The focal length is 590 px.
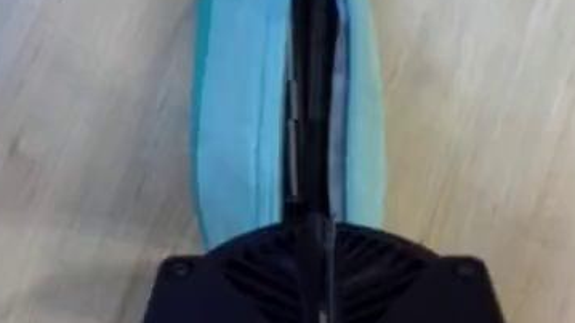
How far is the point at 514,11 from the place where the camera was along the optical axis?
339 mm

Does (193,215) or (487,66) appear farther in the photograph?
(487,66)

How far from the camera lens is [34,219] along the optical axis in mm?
289

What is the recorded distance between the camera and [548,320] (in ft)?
1.07

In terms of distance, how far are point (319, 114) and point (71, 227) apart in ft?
0.47

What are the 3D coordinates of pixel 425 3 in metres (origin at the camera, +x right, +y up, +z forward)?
(0.078, 0.089, 0.331)

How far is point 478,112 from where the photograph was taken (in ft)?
1.08

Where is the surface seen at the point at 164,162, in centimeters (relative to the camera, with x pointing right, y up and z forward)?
(-6.2, -0.1, 30.1)

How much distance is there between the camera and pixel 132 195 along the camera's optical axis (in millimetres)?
297

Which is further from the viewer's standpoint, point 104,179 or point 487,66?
point 487,66

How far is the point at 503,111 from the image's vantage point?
0.33 m

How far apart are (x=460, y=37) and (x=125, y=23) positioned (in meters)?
0.18

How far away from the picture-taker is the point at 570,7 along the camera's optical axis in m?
0.35

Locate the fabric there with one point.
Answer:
(249, 141)

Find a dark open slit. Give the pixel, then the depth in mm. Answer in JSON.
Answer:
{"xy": [308, 77], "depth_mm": 236}

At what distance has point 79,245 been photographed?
11.46 inches

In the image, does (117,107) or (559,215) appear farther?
(559,215)

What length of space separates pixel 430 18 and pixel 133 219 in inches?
7.68

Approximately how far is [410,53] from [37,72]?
0.19 m
